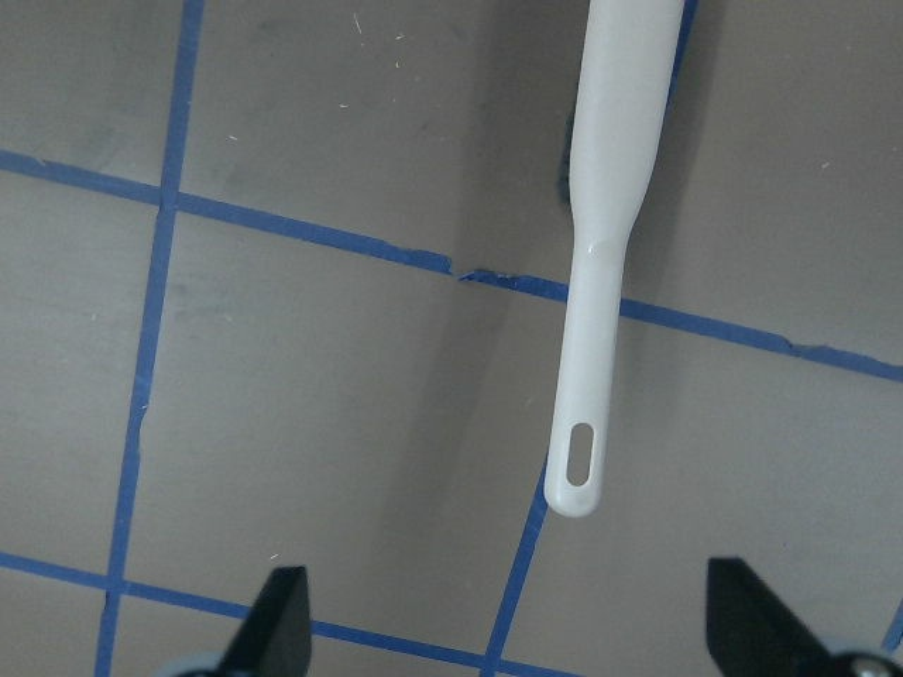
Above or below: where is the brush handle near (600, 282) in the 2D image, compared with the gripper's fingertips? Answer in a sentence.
In the 2D image, the brush handle near (600, 282) is above the gripper's fingertips.
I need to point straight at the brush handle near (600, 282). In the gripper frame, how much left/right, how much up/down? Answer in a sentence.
It's 5.0 cm to the right and 7.0 cm up in the gripper's frame.
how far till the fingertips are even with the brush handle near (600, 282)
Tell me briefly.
About 13.3 cm, forward only.
